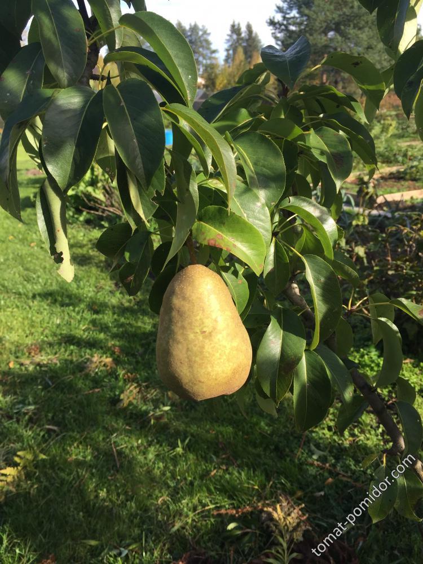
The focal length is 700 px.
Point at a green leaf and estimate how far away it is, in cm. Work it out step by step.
Location: (136, 127)
Edges: (124, 80), (149, 184)
Span in pixels = √((149 - 124)² + (184 - 80)²) = 107 px
Real span ≈ 7.6 cm
Distance from the camera = focal length × real span / span in pixels = 700 × 7.6 / 107 = 49.7 cm
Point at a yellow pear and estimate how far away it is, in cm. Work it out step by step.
Location: (201, 336)
Edges: (192, 265), (208, 397)
Span in pixels = √((208 - 192)² + (397 - 265)²) = 133 px
Real span ≈ 10.8 cm
Distance from the camera = focal length × real span / span in pixels = 700 × 10.8 / 133 = 56.8 cm
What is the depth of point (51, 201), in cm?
53.7
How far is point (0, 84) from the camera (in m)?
0.548
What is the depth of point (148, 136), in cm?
49.7
